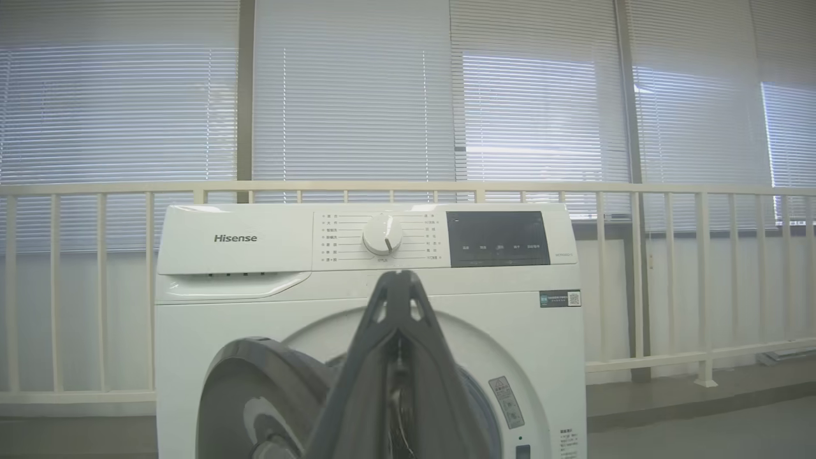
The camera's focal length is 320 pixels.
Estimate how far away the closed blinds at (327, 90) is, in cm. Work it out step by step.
True span ≈ 85.2 cm
Edge pixels: (254, 90), (451, 90)
Span in the image = 451 - 254 = 197 px
Distance from the camera = focal length · true span / span in the image = 320 · 85.2 / 197 = 138.4 cm
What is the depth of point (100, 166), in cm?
118.0
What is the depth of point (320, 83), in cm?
135.8
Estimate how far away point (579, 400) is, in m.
0.415
